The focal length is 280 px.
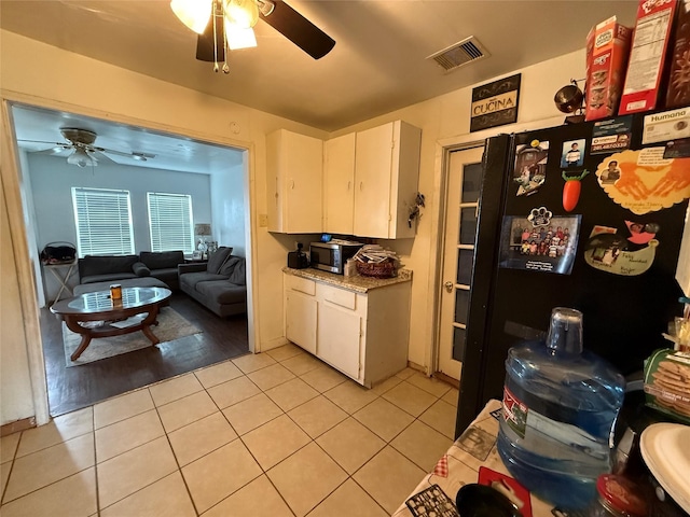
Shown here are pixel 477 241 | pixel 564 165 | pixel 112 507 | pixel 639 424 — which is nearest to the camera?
pixel 639 424

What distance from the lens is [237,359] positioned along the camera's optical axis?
2.78 metres

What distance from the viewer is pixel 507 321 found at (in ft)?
3.15

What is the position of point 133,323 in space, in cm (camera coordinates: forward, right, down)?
(333, -256, 79)

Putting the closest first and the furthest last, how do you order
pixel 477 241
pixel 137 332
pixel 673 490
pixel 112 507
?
1. pixel 673 490
2. pixel 477 241
3. pixel 112 507
4. pixel 137 332

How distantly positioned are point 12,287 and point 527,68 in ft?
11.8

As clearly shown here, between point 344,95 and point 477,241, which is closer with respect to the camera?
point 477,241

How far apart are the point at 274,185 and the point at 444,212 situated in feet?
5.31

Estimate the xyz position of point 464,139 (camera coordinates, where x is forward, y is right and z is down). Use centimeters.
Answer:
(214, 92, -92)

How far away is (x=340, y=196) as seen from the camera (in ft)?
9.02

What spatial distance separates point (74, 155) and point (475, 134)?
4.53 metres

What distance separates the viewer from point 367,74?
197 centimetres

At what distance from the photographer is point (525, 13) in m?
1.38

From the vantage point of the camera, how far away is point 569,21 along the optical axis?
1425 mm

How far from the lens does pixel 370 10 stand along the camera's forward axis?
1378mm

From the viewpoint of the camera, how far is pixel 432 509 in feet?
1.94

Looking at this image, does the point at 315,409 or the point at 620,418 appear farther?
the point at 315,409

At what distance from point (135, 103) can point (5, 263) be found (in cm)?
134

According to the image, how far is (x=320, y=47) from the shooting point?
1321mm

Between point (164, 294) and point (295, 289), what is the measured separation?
174 centimetres

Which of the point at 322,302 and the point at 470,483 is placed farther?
the point at 322,302

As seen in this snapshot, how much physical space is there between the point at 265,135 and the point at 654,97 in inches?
106

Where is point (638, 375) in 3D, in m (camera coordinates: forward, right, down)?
(0.69, 0.73, 0.29)
